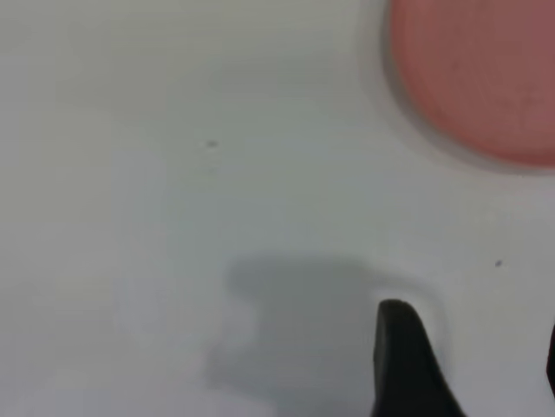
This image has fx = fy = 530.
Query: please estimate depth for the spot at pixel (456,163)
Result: about 373 millimetres
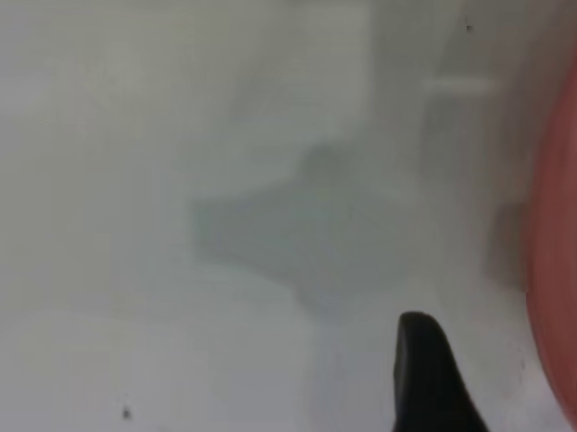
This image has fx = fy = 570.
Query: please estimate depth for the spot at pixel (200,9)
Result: about 162 millimetres
